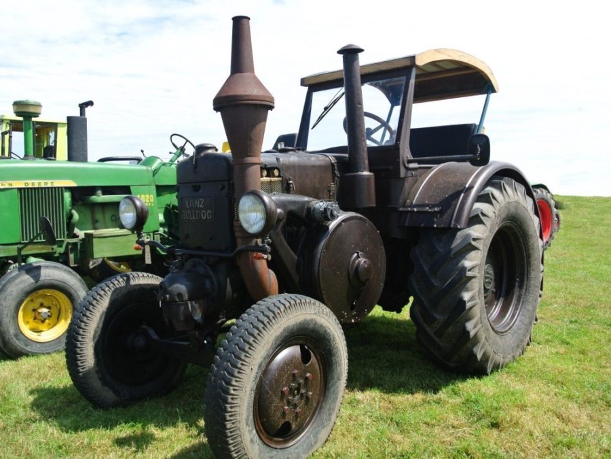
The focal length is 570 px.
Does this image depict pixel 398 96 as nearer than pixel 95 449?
No

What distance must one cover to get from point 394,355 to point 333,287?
1.26 meters

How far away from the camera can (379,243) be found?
3.71 m

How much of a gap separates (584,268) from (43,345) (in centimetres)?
734

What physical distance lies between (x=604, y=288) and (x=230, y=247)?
5.45 metres

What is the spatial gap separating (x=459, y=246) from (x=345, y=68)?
4.42 ft

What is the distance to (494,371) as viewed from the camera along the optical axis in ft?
13.0

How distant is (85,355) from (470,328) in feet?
7.76

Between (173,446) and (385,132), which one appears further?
(385,132)

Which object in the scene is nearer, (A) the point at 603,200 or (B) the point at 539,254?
(B) the point at 539,254

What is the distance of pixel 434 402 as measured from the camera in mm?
3484

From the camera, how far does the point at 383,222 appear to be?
411 centimetres

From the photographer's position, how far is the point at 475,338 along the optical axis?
3.68m

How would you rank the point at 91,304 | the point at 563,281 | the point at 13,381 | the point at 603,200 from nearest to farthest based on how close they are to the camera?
the point at 91,304 < the point at 13,381 < the point at 563,281 < the point at 603,200

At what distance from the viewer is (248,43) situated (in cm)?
312

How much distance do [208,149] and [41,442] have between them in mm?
1931

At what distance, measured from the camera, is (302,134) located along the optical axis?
4.75 metres

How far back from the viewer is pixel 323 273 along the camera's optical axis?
11.0 feet

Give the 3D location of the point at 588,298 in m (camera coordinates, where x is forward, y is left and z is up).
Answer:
(6.31, -3.12, -0.76)

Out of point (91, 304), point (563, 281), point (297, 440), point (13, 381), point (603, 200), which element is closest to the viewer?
point (297, 440)

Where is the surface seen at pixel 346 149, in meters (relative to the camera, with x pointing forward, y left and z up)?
(4.34, -0.31, 0.61)

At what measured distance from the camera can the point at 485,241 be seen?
3803mm

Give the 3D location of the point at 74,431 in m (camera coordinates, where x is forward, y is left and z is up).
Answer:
(3.19, 1.31, -1.15)
